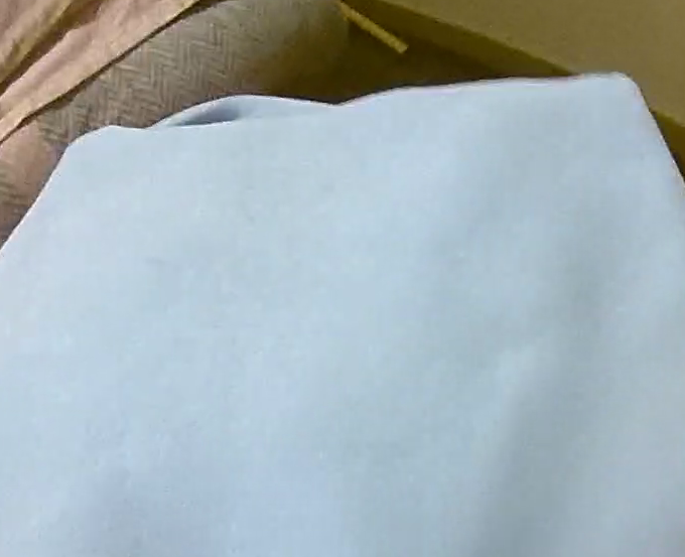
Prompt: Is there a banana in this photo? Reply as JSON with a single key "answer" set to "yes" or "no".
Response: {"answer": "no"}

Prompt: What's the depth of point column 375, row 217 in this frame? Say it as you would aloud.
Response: twenty-three centimetres

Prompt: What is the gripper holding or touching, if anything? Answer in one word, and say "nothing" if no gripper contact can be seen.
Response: nothing

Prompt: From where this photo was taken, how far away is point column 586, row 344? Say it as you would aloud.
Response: twenty centimetres

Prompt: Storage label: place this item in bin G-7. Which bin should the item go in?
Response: Bin G-7

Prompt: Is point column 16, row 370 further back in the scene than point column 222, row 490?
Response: yes

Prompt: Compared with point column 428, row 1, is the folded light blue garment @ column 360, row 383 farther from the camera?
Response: no

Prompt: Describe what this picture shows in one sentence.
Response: A smooth light blue piece of fabric fills most of the view, with a zigzag-patterned greyish-brown fabric and some pinkish cloth behind it.

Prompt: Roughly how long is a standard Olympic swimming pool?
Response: 50 metres

